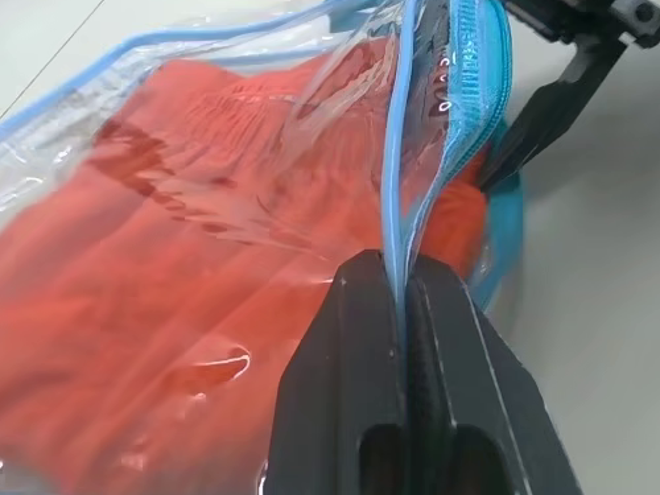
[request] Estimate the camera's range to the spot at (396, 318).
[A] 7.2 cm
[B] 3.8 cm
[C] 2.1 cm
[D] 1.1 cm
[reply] A
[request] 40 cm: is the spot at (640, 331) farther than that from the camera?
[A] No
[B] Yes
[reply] A
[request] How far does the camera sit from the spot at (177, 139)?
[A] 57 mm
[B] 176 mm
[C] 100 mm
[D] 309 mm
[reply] B
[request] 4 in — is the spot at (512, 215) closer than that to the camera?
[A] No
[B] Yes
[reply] A
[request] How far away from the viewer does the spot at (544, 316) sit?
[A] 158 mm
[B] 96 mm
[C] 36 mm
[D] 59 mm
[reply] A
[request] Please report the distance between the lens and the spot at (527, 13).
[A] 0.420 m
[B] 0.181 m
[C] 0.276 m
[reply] B
